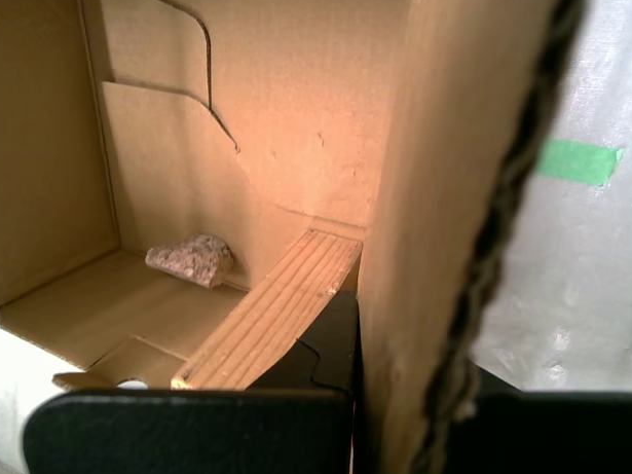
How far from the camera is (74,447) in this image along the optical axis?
37 mm

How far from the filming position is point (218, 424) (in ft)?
0.12

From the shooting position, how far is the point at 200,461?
37 millimetres

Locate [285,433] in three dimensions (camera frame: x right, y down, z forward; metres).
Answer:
(-0.003, 0.018, 0.036)

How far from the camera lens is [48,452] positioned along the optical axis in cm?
3.7

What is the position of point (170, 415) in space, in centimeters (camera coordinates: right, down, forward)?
(-1.3, 1.6, 3.6)

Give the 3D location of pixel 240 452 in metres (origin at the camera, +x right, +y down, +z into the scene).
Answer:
(-0.007, 0.020, 0.037)

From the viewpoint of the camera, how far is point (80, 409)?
3.6cm

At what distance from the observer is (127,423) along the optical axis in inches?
1.41

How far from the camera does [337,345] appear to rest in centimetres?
7.3

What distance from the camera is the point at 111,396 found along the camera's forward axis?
3.6cm

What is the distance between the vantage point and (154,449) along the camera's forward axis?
0.121 ft
